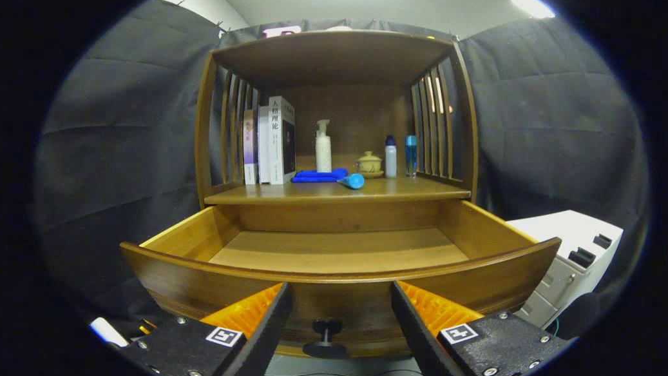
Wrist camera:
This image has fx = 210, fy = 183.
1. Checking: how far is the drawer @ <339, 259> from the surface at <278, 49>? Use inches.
The direct distance between the drawer @ <339, 259> and the surface at <278, 49> works out to 20.6 in.
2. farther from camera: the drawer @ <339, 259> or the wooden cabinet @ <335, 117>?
Of the drawer @ <339, 259> and the wooden cabinet @ <335, 117>, the more remote from the camera is the wooden cabinet.
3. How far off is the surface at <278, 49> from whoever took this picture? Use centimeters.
Measured from the camera, the surface at <278, 49> is 37.0 cm away.
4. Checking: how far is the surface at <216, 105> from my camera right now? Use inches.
The depth of the surface at <216, 105> is 30.0 in.
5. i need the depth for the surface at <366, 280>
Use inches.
The surface at <366, 280> is at a depth of 5.5 in.
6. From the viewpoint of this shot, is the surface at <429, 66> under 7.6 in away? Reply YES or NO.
NO.
